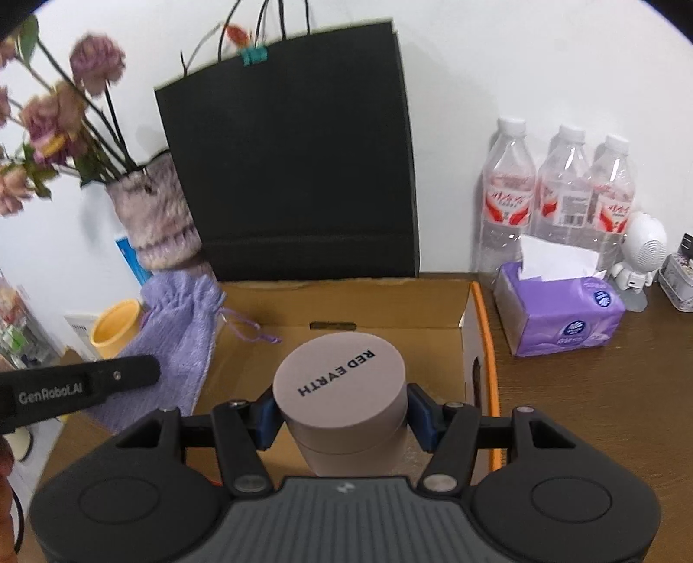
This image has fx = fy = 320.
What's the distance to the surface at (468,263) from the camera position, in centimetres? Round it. About 45 centimetres
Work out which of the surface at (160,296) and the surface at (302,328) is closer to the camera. The surface at (160,296)
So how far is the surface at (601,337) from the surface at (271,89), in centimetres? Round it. About 43 centimetres
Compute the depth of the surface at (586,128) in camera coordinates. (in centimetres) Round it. About 26 centimetres
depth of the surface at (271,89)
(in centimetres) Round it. About 23 centimetres
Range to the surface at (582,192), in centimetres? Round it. About 28 centimetres
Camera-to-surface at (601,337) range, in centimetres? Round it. About 29 centimetres
